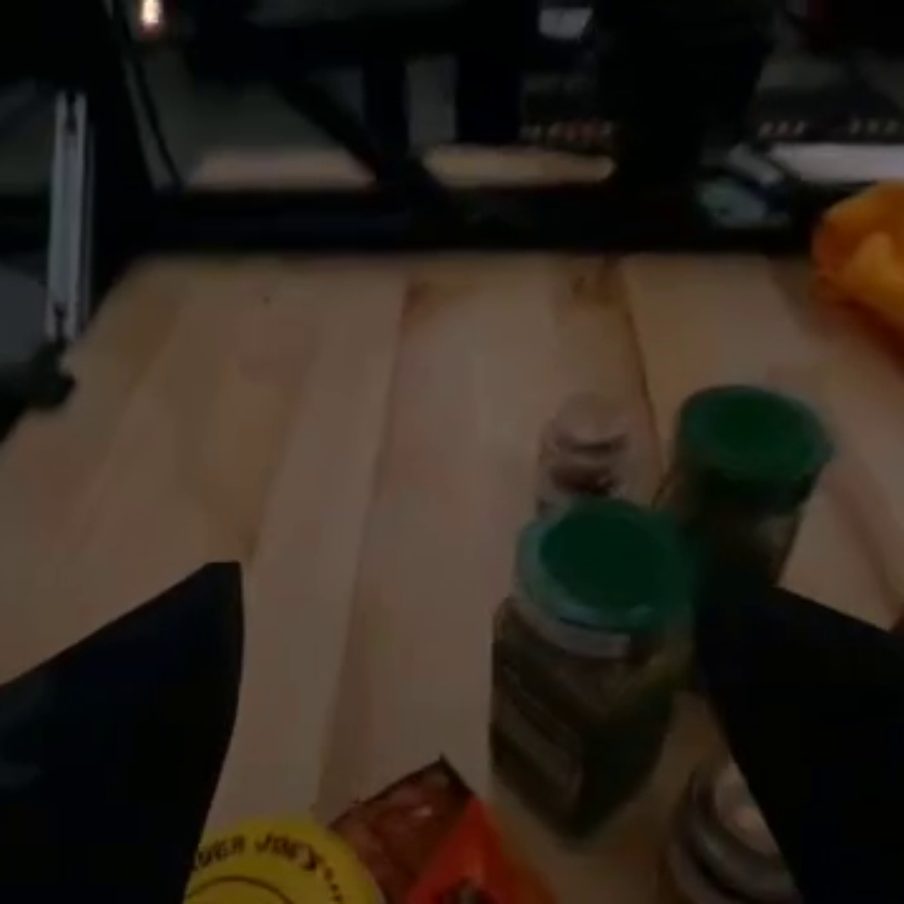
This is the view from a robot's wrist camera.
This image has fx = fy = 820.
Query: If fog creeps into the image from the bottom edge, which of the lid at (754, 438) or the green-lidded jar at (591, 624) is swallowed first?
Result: the green-lidded jar
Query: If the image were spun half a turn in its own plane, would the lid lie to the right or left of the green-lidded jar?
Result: left
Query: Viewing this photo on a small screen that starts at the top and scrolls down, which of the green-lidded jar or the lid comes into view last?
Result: the green-lidded jar
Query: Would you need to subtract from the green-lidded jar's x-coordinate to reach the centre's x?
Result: yes
